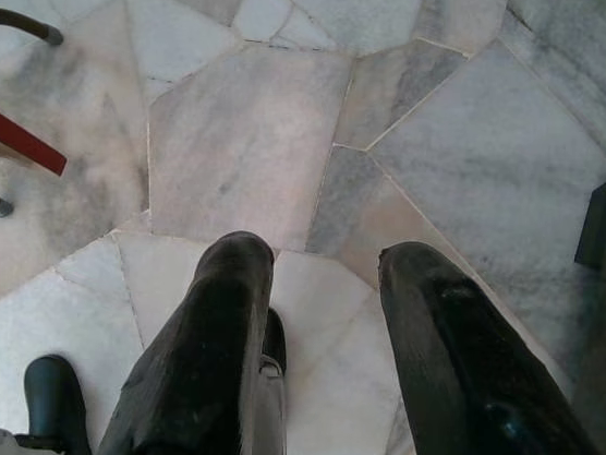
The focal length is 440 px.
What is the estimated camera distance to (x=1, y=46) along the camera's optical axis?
67.6cm

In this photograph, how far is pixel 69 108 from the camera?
2.195 feet

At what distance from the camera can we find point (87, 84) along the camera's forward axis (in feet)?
2.211

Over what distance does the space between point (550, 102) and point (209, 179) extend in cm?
54.9

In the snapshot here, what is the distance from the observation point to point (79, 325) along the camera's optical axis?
635 mm

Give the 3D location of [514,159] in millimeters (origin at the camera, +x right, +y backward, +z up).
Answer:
(329, -682, 105)

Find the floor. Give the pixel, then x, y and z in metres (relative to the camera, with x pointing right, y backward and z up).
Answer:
[477, 150], at (0.270, -0.681, 0.120)

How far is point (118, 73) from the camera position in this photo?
26.66 inches

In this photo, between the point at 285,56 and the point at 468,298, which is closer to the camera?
the point at 468,298

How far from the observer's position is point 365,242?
66.1cm

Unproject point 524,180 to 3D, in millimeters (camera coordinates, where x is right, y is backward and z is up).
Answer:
(343, -679, 73)

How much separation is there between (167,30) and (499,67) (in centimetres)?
52.7

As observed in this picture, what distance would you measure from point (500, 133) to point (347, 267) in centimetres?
32.0

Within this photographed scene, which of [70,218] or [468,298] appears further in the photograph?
[70,218]

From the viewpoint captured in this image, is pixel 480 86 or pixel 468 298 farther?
pixel 480 86

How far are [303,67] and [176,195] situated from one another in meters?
0.279

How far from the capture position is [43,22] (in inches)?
26.92

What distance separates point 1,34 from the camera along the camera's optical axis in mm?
680
